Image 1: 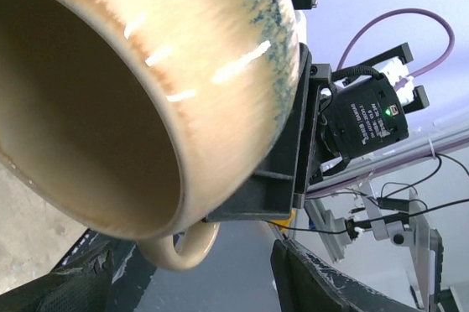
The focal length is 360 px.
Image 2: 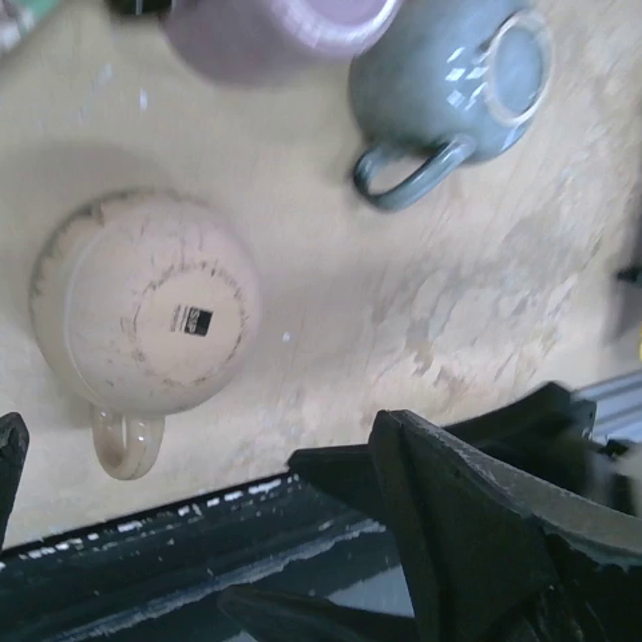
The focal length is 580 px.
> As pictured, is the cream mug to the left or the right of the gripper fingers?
Left.
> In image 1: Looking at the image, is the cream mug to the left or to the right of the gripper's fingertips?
Left.
